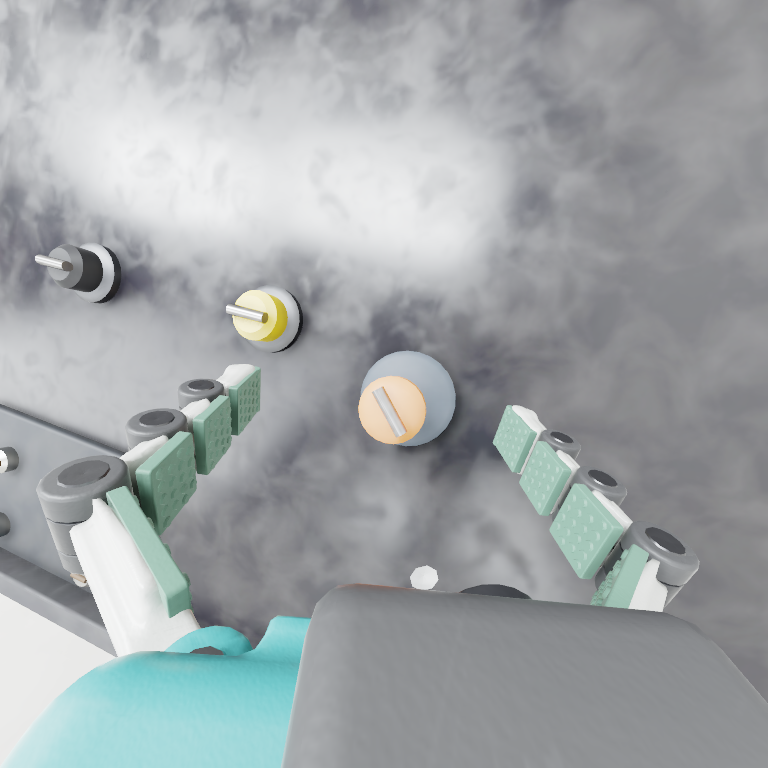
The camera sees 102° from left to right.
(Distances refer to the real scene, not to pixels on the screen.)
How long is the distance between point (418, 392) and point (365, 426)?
3.4cm

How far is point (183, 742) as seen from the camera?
0.03 m

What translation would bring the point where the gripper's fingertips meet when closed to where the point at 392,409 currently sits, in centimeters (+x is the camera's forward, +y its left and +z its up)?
(0.6, -0.4, -0.2)

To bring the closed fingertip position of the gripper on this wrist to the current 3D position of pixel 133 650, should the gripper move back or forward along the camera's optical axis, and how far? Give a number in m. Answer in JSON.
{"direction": "back", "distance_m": 0.100}

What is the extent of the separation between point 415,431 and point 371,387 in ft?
0.11

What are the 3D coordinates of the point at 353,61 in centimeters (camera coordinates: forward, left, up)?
(22.1, 2.2, 23.1)

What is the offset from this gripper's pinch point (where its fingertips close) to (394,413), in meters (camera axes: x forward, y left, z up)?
(0.006, -0.005, -0.004)

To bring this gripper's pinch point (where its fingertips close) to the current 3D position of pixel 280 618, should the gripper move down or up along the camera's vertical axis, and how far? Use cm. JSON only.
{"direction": "down", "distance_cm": 2.1}

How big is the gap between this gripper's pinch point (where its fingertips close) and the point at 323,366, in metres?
0.10

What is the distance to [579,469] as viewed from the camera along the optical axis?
107 mm

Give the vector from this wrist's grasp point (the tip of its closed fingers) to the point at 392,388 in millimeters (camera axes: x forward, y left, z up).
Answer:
(8, -4, 9)

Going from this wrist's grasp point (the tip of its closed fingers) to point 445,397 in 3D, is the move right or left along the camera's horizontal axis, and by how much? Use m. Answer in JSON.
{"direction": "right", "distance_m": 0.042}

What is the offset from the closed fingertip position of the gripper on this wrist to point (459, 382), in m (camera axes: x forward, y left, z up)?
(0.069, -0.053, 0.012)

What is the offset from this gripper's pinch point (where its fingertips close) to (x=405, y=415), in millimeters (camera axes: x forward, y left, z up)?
(7, -11, -5)

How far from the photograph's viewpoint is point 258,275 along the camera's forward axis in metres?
0.25

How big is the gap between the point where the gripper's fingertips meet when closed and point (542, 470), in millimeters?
71

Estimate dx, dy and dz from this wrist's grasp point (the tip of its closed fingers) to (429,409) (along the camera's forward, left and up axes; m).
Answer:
(0.064, -0.031, -0.007)

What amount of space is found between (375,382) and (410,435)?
0.03 m

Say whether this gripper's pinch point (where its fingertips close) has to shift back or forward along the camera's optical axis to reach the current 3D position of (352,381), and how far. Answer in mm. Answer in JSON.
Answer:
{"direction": "forward", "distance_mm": 86}

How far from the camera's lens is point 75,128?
276 mm
